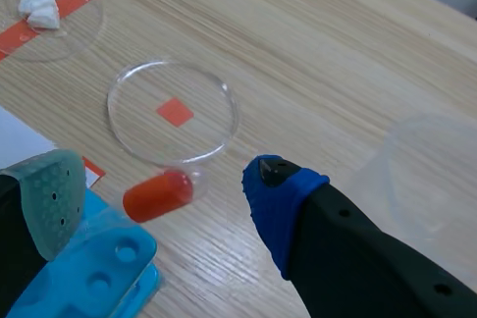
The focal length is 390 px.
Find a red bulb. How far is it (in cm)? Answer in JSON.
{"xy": [158, 196], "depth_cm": 11.8}
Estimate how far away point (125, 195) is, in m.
0.12
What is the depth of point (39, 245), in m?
0.12
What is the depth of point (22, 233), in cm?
10.8
